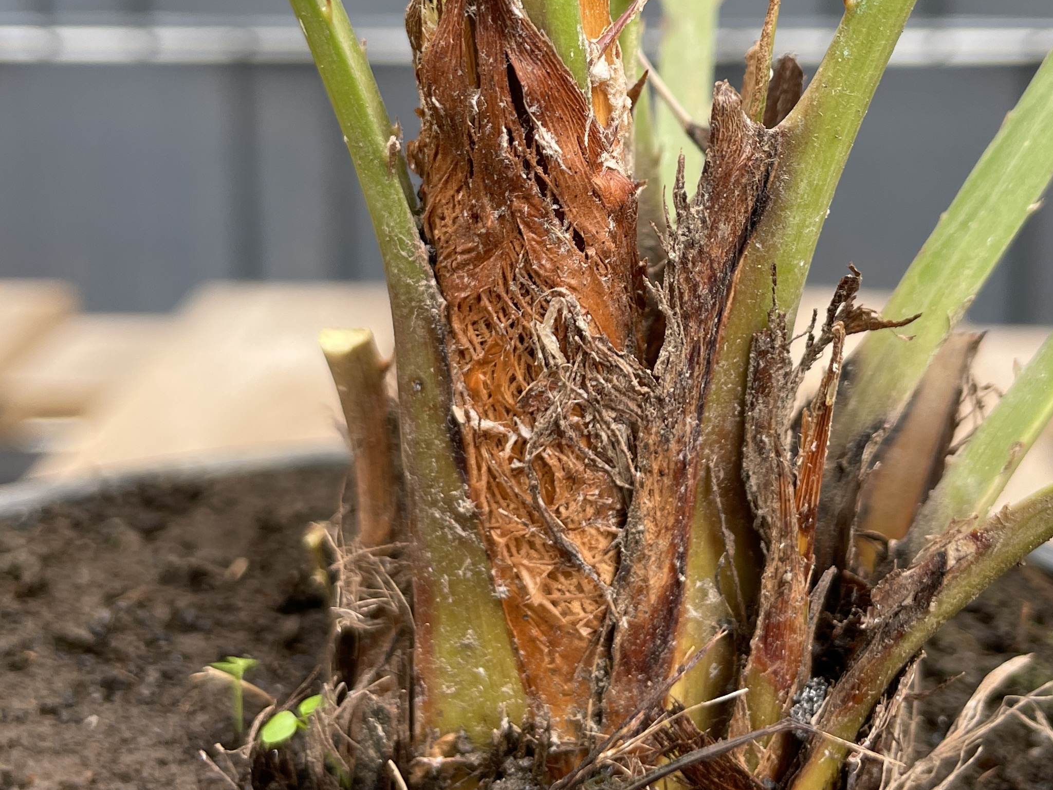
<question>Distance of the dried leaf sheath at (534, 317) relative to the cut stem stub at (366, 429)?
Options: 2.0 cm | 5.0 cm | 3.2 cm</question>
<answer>5.0 cm</answer>
